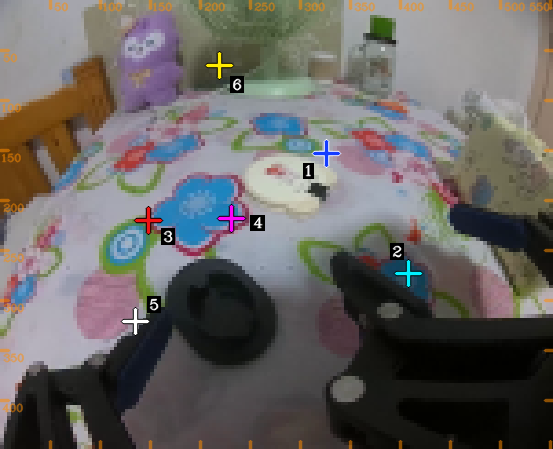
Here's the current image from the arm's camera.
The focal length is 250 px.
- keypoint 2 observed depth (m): 0.154
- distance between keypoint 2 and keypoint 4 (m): 0.137
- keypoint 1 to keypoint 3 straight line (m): 0.189
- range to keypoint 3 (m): 0.186
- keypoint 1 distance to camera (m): 0.258
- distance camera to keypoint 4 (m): 0.187
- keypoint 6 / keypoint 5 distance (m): 0.551
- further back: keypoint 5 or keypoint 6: keypoint 6
